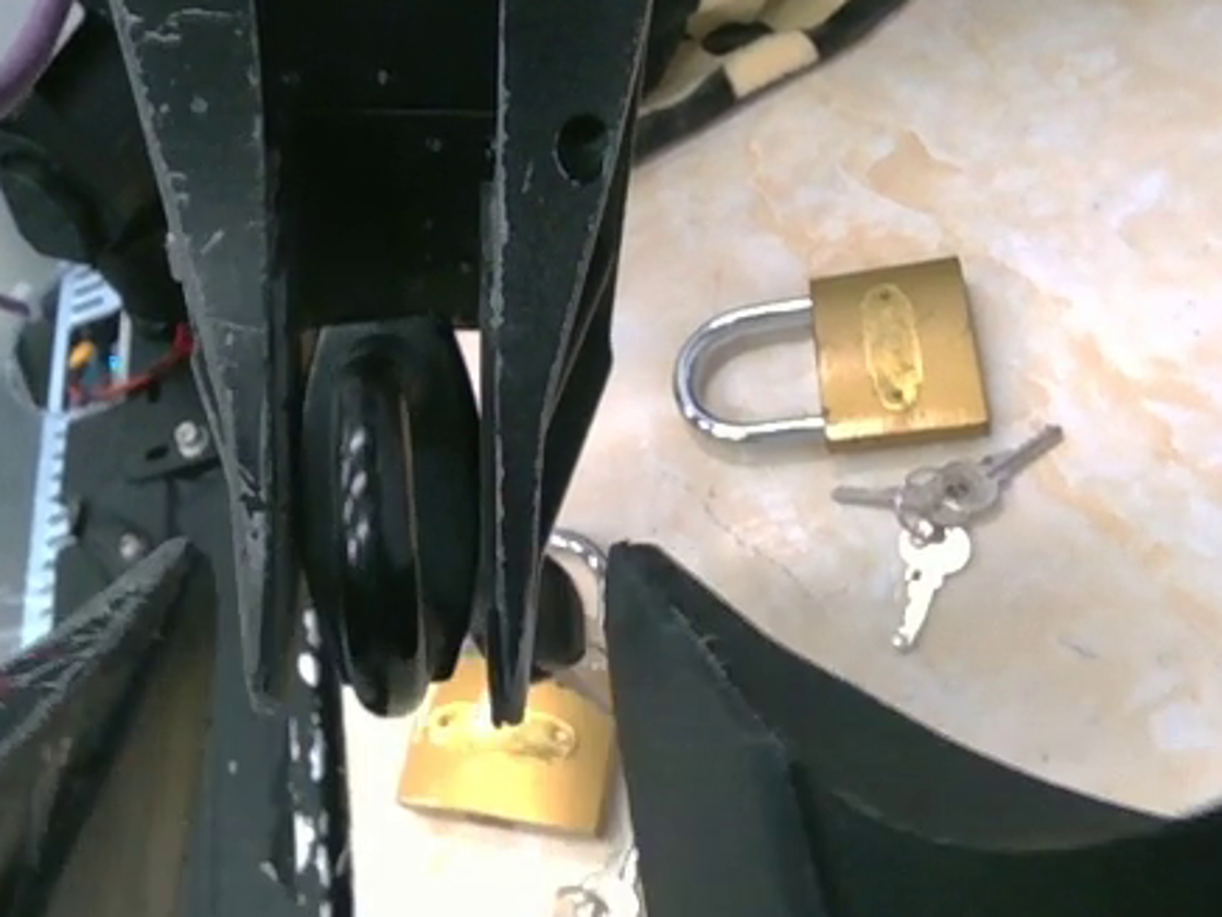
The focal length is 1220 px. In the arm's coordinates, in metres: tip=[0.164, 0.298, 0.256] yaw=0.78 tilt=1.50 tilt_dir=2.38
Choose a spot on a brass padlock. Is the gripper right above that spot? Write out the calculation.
Brass padlock: pixel (884, 318)
Spot straight below the gripper: (425, 573)
Offset right in the image ≈ 0.081 m
Offset up in the image ≈ 0.190 m
Image right, in the arm's axes = (cos(yaw), sin(yaw)) = (cos(0.78), sin(0.78)) = (0.711, 0.703)
Image up, in the arm's axes = (-sin(yaw), cos(yaw)) = (-0.703, 0.711)
Move = offset right * image right + offset up * image up = 0.081 * (0.711, 0.703) + 0.190 * (-0.703, 0.711) = (-0.076, 0.192) m
Goal = tip + move = (0.164, 0.298) + (-0.076, 0.192) = (0.088, 0.490) m
Length of the move = sqrt((-0.076)^2 + 0.192^2) = 0.206 m
Lined up (within 0.02 m)? 0.206 >= 0.02, so no
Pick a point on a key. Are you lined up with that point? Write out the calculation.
Key: pixel (934, 559)
Spot straight below the gripper: (425, 573)
Offset right in the image ≈ 0.079 m
Offset up in the image ≈ 0.108 m
Image right, in the arm's axes = (cos(yaw), sin(yaw)) = (cos(0.78), sin(0.78)) = (0.711, 0.703)
Image up, in the arm's axes = (-sin(yaw), cos(yaw)) = (-0.703, 0.711)
Move = offset right * image right + offset up * image up = 0.079 * (0.711, 0.703) + 0.108 * (-0.703, 0.711) = (-0.020, 0.132) m
Goal = tip + move = (0.164, 0.298) + (-0.020, 0.132) = (0.144, 0.430) m
Length of the move = sqrt((-0.020)^2 + 0.132^2) = 0.134 m
Lined up (within 0.02 m)? 0.134 >= 0.02, so no
